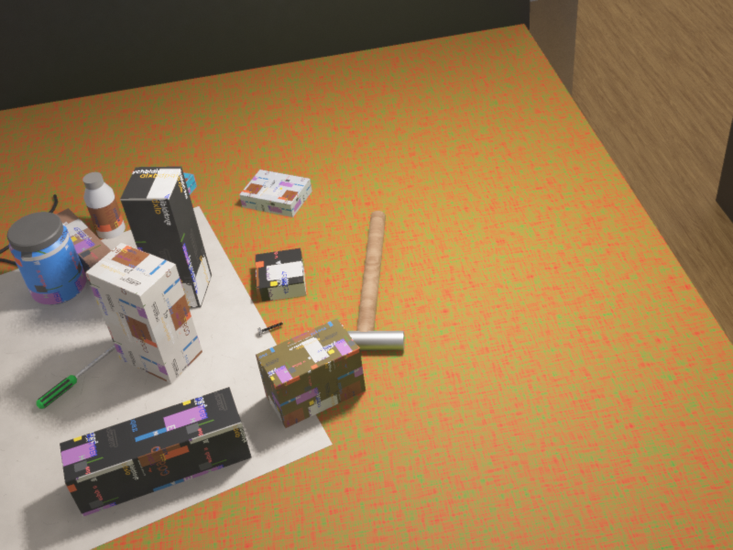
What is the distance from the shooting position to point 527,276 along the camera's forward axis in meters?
1.346

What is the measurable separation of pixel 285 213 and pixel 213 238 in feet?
0.411

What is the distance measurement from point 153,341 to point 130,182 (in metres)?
0.226

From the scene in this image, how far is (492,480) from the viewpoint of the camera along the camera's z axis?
108.9 cm

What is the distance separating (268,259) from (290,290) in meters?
0.068

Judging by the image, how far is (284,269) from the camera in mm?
1364

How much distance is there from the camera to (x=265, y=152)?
65.06 inches

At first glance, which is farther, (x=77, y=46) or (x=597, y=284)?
(x=77, y=46)

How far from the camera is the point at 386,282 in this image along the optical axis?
1.365 metres

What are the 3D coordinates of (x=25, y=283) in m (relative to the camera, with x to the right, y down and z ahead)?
(-0.540, 0.014, 1.441)

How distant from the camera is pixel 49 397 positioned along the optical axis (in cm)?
123.9

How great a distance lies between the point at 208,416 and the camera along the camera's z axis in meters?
1.111

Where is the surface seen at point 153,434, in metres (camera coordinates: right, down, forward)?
(-0.256, 0.192, 1.098)

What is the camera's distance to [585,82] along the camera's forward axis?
11.421 feet

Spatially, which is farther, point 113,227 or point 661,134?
point 661,134

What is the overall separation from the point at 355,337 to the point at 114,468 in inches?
14.22
